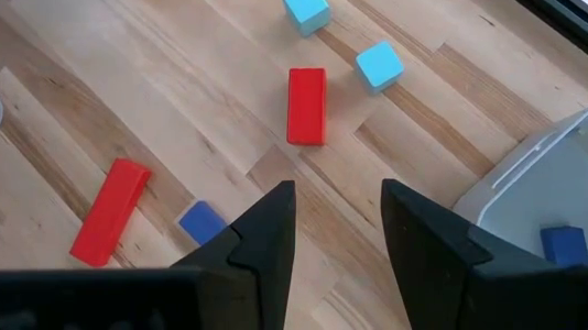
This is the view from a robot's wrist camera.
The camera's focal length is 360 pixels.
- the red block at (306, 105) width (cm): 3.1
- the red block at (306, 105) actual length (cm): 6.4
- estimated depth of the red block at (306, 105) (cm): 28.6
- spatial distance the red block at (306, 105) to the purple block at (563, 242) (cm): 22.5
